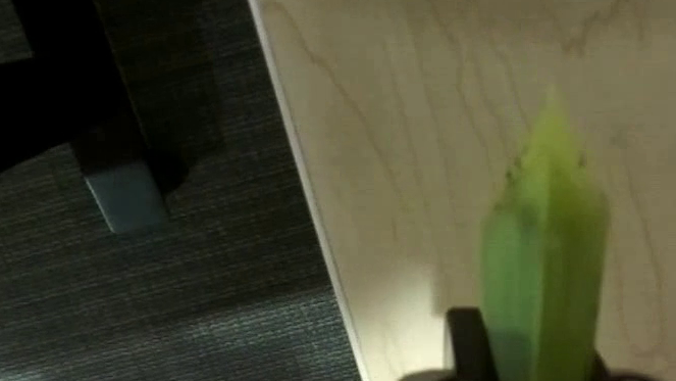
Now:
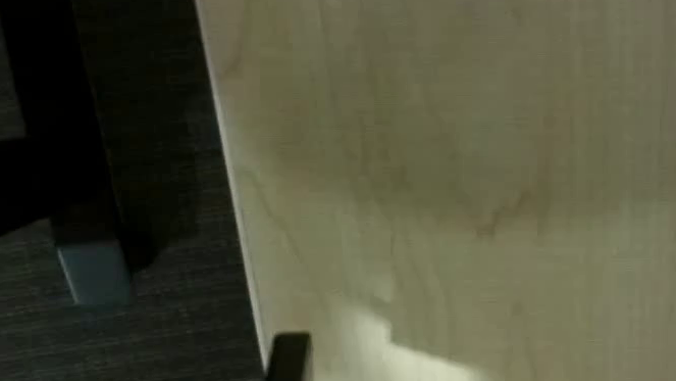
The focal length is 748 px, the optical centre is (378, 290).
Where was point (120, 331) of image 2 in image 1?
[161, 256]
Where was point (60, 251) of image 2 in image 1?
[88, 180]
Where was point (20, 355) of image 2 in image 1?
[65, 291]
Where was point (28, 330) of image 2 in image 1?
[68, 264]
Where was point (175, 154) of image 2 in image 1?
[192, 64]
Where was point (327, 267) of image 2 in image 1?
[384, 113]
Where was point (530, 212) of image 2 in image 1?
[628, 16]
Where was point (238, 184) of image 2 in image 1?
[266, 19]
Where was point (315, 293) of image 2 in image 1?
[373, 147]
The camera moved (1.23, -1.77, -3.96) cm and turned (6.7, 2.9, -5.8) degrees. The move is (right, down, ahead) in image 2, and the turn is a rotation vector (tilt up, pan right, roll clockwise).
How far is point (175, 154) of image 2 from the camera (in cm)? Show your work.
Same point in image 1: (192, 64)
Lens distortion: small
With the camera's turn undone = (192, 64) rotated by (-6.7, -2.9, 5.8) degrees = (177, 135)
Disparity in y = 135 - 154 = -19 px
Pixels from centre = 135 - 290 = -155 px
Depth = (focal length * move down - pixels from centre * move ahead) / disparity = (748 * (-1.77) - (-155) * (-3.96)) / (-19) = (-1323.96 - 613.8) / (-19) = -1937.76 / (-19) = 102.0 cm
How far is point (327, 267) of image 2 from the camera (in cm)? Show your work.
Same point in image 1: (384, 113)
Lens distortion: small
With the camera's turn undone = (384, 113) rotated by (-6.7, -2.9, 5.8) degrees = (360, 203)
Disparity in y = 203 - 267 = -64 px
Pixels from centre = 203 - 290 = -87 px
Depth = (focal length * move down - pixels from centre * move ahead) / disparity = (748 * (-1.77) - (-87) * (-3.96)) / (-64) = (-1323.96 - 344.52) / (-64) = -1668.48 / (-64) = 26.1 cm
